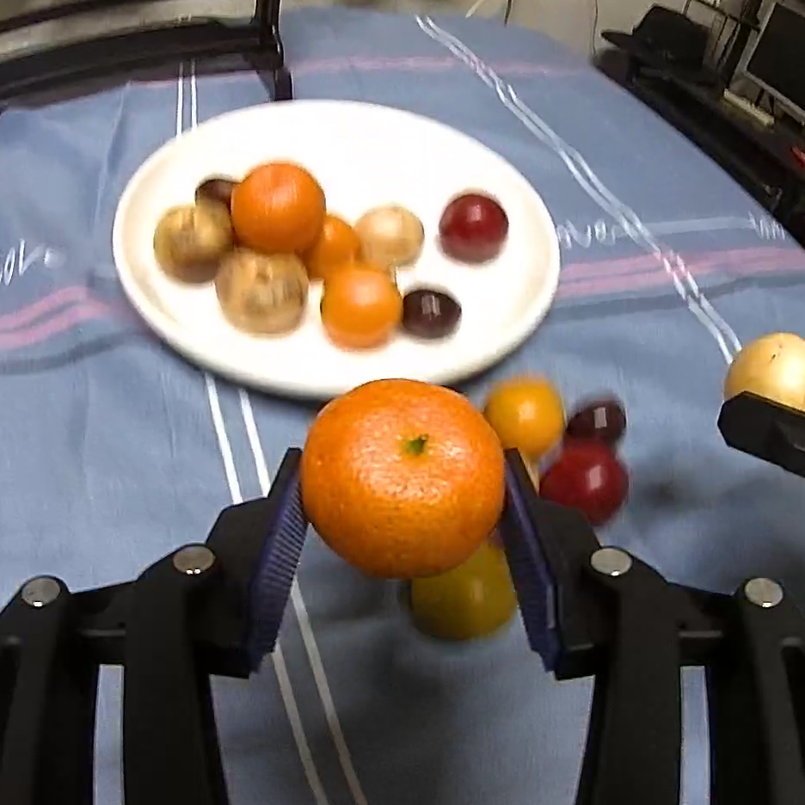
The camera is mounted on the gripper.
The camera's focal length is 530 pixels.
If the robot picked up the monitor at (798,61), it would carry it to the black stand at (230,46) by moving it to the left in the frame.
Relative to the monitor, the black stand at (230,46) in camera depth is closer.
direction to move the black stand at (230,46) to reach the white plate at (368,158), left or right: right
In this shot, the vertical image direction of the large orange at (402,469) with respect to the white plate at (368,158) is down.
versus the large orange at (402,469), the black stand at (230,46) in camera depth: farther
Compared with the large orange at (402,469), the monitor sits to the right in the photo.
Vertical direction in the photo, the large orange at (402,469) to the black stand at (230,46): up.
Relative to the white plate at (368,158), the monitor in camera depth is farther.
